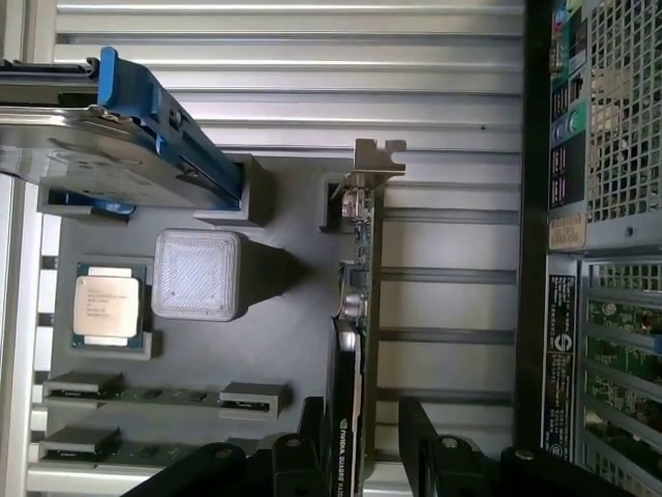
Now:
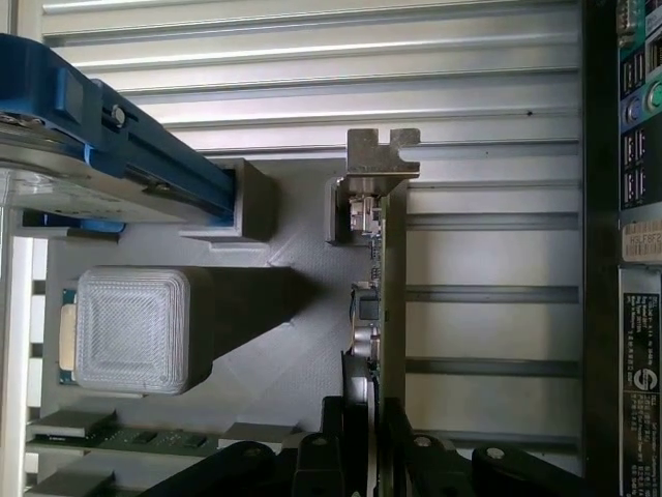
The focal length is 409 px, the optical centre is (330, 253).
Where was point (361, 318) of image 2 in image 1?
[351, 285]
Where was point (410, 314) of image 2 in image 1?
[383, 291]
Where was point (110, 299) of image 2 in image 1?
[182, 252]
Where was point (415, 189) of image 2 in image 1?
[390, 187]
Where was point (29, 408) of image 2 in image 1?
[35, 372]
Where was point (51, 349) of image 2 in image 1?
[63, 316]
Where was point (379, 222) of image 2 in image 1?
[368, 209]
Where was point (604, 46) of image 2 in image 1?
[540, 79]
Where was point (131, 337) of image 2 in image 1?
[198, 278]
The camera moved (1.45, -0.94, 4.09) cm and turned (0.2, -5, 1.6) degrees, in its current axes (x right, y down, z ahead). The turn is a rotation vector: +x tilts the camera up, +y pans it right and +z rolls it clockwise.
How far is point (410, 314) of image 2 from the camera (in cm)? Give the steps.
Match in image 1: (383, 291)
Lens distortion: small
Corrected for the turn = (383, 291) rotated by (-0.2, 5, -1.6) degrees = (421, 291)
Shift in y = 291 - 314 = -23 px
Pixels from centre = 291 - 253 = 38 px
Depth = (focal length * move down - pixels from centre * move ahead) / shift = (409 * (-0.94) - 38 * 4.09) / (-23) = (-384.46 - 155.42) / (-23) = -539.88 / (-23) = 23.5 cm
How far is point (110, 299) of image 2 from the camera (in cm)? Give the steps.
Match in image 1: (182, 252)
Lens distortion: small
Corrected for the turn = (182, 252) rotated by (-0.2, 5, -1.6) degrees = (221, 257)
Shift in x = 221 - 110 = 111 px
Pixels from centre = 221 - 330 = -109 px
Depth = (focal length * move right - pixels from centre * move ahead) / shift = (409 * 1.45 - (-109) * 4.09) / 111 = (593.05 - (-445.81)) / 111 = 1038.86 / 111 = 9.4 cm
